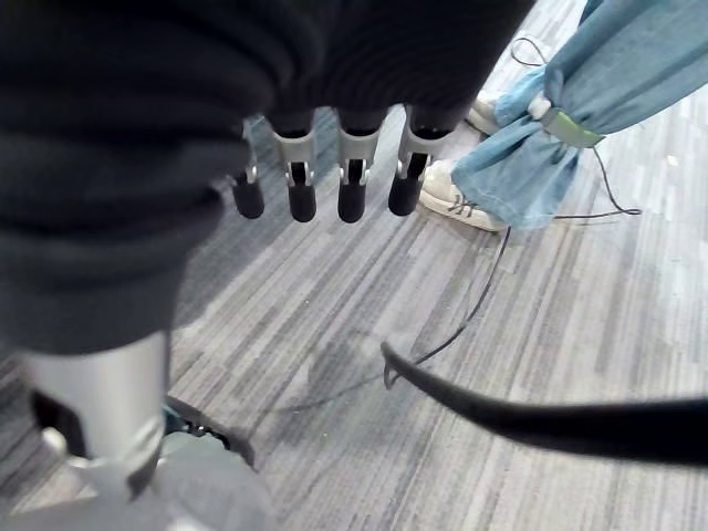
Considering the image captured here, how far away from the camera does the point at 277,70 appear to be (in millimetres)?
62

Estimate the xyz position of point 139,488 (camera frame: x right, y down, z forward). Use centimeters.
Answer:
(-5.9, 5.8, 9.9)

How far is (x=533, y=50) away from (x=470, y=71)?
4.879ft

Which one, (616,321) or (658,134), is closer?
(616,321)

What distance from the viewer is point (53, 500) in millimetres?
427

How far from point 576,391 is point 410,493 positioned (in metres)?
0.392

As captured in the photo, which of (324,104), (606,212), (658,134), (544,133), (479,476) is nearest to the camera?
(324,104)

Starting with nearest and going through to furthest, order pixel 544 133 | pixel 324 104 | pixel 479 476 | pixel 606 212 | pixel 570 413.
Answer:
pixel 324 104 < pixel 570 413 < pixel 479 476 < pixel 544 133 < pixel 606 212

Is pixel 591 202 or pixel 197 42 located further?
pixel 591 202

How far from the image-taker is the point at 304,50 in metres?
0.062

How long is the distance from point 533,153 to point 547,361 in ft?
1.347

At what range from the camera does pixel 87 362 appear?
0.068m

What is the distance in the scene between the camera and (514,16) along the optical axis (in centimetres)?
6.9

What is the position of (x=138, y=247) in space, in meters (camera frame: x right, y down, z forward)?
(-0.036, -0.007, 0.061)

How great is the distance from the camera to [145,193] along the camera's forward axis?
59 millimetres

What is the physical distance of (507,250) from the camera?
799 millimetres

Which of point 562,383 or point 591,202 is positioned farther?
point 591,202

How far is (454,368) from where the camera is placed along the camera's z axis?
2.052 ft

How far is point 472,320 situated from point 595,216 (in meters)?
0.555

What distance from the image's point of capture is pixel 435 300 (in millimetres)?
685

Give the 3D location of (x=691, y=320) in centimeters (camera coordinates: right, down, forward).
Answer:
(83.9, 8.5, 84.0)

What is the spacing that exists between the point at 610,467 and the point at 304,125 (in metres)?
0.773

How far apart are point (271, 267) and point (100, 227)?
58.2 centimetres
